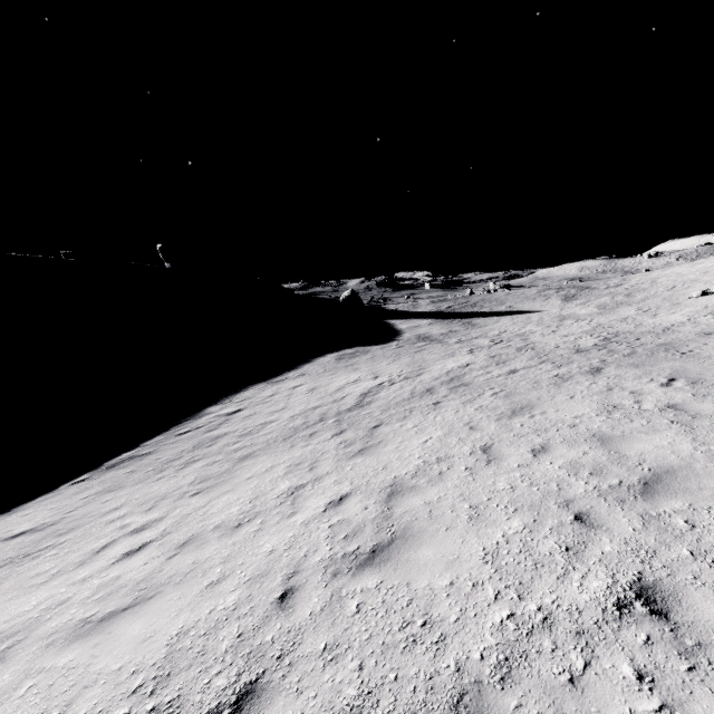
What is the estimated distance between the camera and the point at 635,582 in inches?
147

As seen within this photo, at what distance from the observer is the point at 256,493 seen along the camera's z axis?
8.40 m

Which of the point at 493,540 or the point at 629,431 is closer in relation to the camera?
the point at 493,540

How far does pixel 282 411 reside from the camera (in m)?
15.5

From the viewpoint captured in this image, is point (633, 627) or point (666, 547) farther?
point (666, 547)

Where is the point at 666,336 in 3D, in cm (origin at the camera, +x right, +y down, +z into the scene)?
(1307, -87, 1507)

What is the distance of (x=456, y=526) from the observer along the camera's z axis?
5395 millimetres

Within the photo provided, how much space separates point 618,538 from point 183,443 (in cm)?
1378

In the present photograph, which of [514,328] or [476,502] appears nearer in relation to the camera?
[476,502]

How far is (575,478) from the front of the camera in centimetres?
586

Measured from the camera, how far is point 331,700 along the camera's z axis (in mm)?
3379

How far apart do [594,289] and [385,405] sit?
131 ft

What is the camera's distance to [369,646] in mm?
3820

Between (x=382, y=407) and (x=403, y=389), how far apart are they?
2.03 m

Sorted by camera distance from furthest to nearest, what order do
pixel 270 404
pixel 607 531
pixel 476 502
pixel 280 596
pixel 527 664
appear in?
pixel 270 404 > pixel 476 502 > pixel 280 596 > pixel 607 531 > pixel 527 664

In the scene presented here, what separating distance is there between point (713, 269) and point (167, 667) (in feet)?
148

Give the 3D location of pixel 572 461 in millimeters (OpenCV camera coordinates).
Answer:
(3862, 1866, 6387)

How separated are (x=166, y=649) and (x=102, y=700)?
0.69m

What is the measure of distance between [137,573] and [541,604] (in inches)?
254

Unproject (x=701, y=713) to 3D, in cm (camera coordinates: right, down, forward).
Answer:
(251, 260, 260)

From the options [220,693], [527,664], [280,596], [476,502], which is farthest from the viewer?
[476,502]

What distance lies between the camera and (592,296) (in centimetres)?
3719

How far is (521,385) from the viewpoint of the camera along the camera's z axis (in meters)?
11.7
